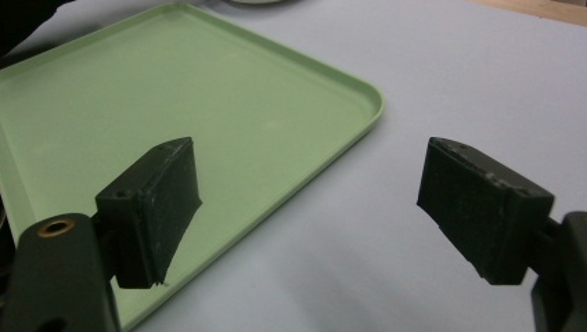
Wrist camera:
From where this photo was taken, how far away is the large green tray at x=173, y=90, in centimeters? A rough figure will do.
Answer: I'd say 30 centimeters.
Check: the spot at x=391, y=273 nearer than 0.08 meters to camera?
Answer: No.
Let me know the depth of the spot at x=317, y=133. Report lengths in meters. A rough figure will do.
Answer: 0.24 meters.
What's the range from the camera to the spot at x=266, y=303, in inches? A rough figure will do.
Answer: Roughly 6 inches.
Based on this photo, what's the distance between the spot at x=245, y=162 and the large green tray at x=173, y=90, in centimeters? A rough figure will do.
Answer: My estimate is 13 centimeters.
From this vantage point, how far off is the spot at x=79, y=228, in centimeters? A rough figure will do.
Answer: Roughly 7 centimeters from the viewpoint.
